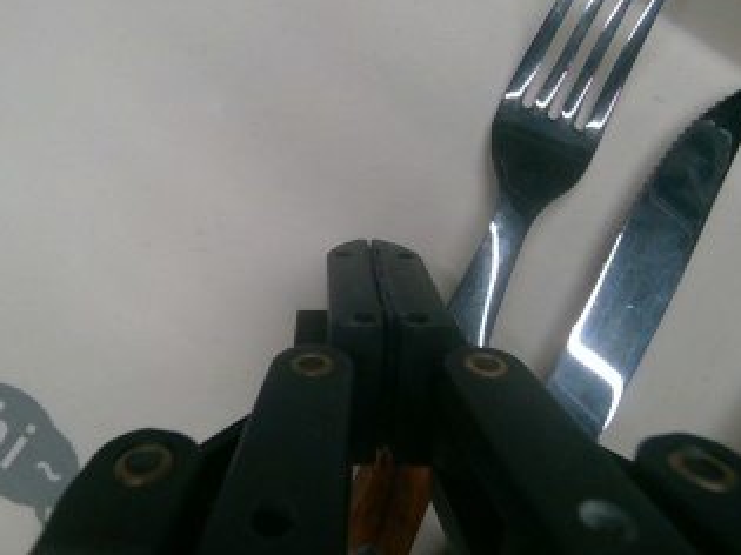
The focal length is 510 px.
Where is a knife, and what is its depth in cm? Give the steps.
Pixel: (610, 335)
Edges: (618, 233), (686, 266)
Apparent size = sqrt((686 - 618)**2 + (266 - 233)**2) = 76 px
Real size ~ 1.5 cm
Distance from the camera = focal length * real size / apparent size = 510 * 1.5 / 76 = 10.1 cm
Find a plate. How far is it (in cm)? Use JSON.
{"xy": [118, 151], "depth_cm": 12.1}
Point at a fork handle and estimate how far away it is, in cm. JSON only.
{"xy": [474, 306], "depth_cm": 10.9}
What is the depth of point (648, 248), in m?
0.107
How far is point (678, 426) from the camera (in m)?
0.104
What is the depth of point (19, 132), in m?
0.122
